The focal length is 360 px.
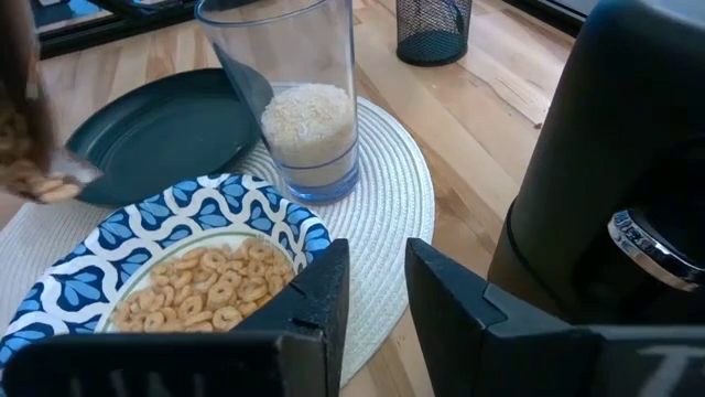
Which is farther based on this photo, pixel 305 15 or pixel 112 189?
pixel 112 189

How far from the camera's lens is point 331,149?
24.0 cm

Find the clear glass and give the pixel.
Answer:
[297, 99]

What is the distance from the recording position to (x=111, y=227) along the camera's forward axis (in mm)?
239

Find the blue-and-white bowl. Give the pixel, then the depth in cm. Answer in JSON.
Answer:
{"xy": [188, 270], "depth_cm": 23.7}

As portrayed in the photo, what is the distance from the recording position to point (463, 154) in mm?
300

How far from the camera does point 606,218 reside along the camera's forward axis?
114 millimetres

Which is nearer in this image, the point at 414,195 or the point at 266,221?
the point at 266,221

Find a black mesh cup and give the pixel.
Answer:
(433, 27)

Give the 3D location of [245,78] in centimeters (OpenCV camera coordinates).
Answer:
(-5.9, -6.5, 19.1)

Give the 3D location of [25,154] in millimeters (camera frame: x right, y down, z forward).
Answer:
(-167, -23, 180)

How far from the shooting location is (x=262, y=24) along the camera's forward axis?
0.541 feet

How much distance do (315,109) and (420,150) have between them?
126mm

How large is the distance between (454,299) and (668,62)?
0.259 feet

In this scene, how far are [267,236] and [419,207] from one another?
0.364 feet

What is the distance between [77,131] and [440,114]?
348 mm

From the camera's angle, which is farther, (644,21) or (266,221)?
(266,221)

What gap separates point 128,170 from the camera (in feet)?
1.09

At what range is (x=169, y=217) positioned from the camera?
0.833 ft

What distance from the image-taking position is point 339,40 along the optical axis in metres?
0.19
